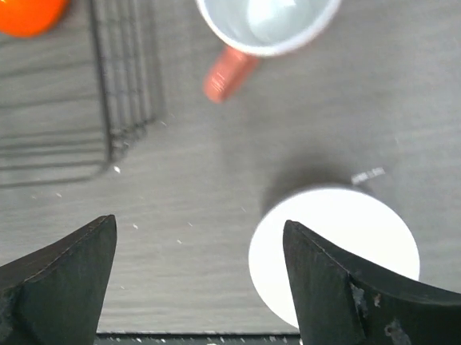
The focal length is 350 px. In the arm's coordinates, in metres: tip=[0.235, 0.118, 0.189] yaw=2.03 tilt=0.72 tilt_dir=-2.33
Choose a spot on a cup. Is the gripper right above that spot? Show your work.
Cup: pixel (266, 25)
Spot straight below the gripper: (257, 167)
Offset right in the image ≈ 0.004 m
Offset up in the image ≈ 0.121 m
Image right, in the arm's axes = (cos(yaw), sin(yaw)) = (cos(2.03), sin(2.03)) = (-0.443, 0.896)
Image up, in the arm's axes = (-sin(yaw), cos(yaw)) = (-0.896, -0.443)
Move = offset right · image right + offset up · image up = 0.004 · (-0.443, 0.896) + 0.121 · (-0.896, -0.443) = (-0.110, -0.050) m
Goal = tip + move = (0.235, 0.118) + (-0.110, -0.050) = (0.125, 0.068) m
Length of the move = √((-0.110)² + (-0.050)²) = 0.121 m
Lined up (within 0.02 m)? 0.121 ≥ 0.02, so no
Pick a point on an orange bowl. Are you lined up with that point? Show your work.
Orange bowl: pixel (21, 15)
Spot straight below the gripper: (257, 167)
Offset right in the image ≈ -0.192 m
Offset up in the image ≈ 0.128 m
Image right, in the arm's axes = (cos(yaw), sin(yaw)) = (cos(2.03), sin(2.03)) = (-0.443, 0.896)
Image up, in the arm's axes = (-sin(yaw), cos(yaw)) = (-0.896, -0.443)
Move = offset right · image right + offset up · image up = -0.192 · (-0.443, 0.896) + 0.128 · (-0.896, -0.443) = (-0.030, -0.229) m
Goal = tip + move = (0.235, 0.118) + (-0.030, -0.229) = (0.205, -0.111) m
Length of the move = √((-0.030)² + (-0.229)²) = 0.231 m
Lined up (within 0.02 m)? 0.231 ≥ 0.02, so no
